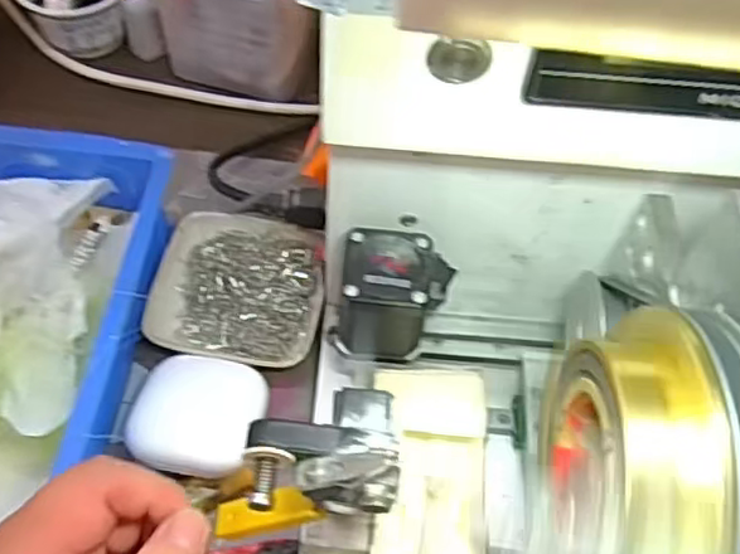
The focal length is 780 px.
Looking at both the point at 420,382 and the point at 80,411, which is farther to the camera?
the point at 420,382

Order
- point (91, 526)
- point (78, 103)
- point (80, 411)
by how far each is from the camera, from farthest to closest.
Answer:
point (78, 103)
point (80, 411)
point (91, 526)

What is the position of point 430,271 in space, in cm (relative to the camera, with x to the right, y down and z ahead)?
(2.8, -0.3, 35.9)

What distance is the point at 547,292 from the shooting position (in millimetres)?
420

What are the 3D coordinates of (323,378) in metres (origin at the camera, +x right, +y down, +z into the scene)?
(-0.026, 0.056, 0.426)

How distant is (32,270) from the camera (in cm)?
41.3

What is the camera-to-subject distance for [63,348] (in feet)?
1.285

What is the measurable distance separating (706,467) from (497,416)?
0.644 feet

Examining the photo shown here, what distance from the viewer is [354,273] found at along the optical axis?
354mm

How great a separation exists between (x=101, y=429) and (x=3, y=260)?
4.52 inches

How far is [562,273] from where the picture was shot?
0.413 m

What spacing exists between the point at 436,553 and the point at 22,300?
250 millimetres

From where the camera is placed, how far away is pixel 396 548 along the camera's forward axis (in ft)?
1.210

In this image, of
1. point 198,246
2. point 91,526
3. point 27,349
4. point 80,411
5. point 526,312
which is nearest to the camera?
point 91,526

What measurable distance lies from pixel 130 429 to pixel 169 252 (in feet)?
0.379

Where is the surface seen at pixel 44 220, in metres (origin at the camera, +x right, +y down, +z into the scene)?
(-0.182, -0.031, 0.428)

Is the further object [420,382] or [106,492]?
[420,382]

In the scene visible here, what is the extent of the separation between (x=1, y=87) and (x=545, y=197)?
1.319 feet

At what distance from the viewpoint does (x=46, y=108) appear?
0.553 metres

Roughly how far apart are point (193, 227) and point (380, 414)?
224mm

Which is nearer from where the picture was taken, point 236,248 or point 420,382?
point 420,382

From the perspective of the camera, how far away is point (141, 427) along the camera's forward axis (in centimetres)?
40.0

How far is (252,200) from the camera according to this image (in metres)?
0.440
